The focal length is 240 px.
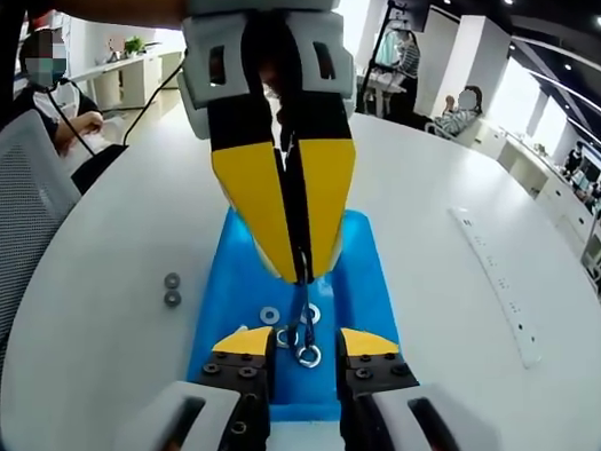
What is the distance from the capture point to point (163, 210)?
248 millimetres

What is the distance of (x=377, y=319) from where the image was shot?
155 mm

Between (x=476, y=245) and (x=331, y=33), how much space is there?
35.3 centimetres

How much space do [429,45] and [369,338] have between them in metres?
4.486

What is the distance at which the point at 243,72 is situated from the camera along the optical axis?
0.259 feet

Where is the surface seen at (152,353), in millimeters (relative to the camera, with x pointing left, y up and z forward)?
(112, -96, 139)

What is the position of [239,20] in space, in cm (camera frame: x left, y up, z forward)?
(3.0, 9.7, 8.2)

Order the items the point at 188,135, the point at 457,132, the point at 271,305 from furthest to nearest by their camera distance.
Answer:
the point at 457,132 > the point at 188,135 > the point at 271,305

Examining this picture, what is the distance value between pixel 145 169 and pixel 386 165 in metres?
0.413

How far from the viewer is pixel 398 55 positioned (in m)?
1.388

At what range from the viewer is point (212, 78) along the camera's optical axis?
3.09 inches

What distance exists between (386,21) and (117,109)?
134.05 inches

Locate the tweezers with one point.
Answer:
[309,325]

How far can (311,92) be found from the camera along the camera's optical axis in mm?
83

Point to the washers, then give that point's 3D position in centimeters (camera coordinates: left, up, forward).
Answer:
[286,334], at (1.1, -8.4, 17.3)

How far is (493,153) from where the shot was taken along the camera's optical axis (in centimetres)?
210.7

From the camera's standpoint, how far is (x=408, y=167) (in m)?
0.444

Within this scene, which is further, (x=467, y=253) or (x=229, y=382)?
(x=467, y=253)

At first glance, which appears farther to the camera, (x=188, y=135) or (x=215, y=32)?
(x=188, y=135)
